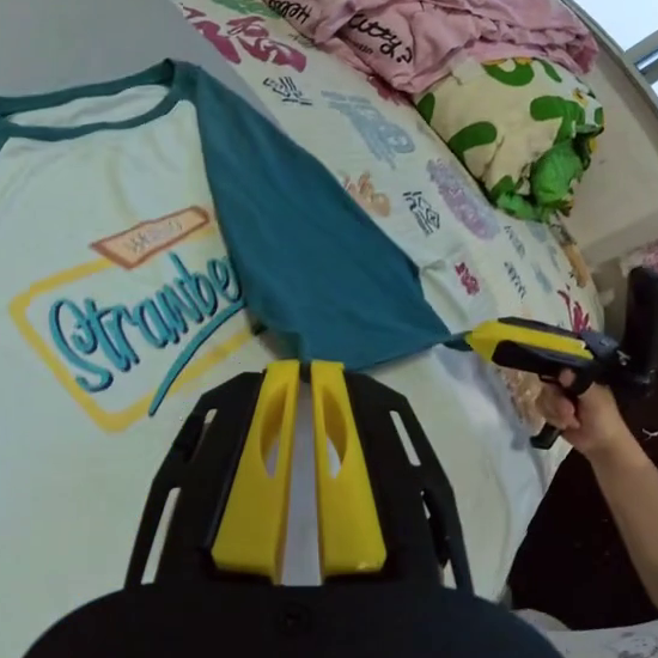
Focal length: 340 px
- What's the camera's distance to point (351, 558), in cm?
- 5.9 cm or so.
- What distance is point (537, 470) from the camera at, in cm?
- 51.3 cm or so.
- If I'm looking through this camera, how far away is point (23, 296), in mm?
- Maybe 190 mm.
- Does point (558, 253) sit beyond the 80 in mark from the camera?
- no
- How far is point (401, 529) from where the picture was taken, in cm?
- Close to 6.4 cm.
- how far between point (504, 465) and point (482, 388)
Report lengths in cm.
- I'd say 12.5 cm.
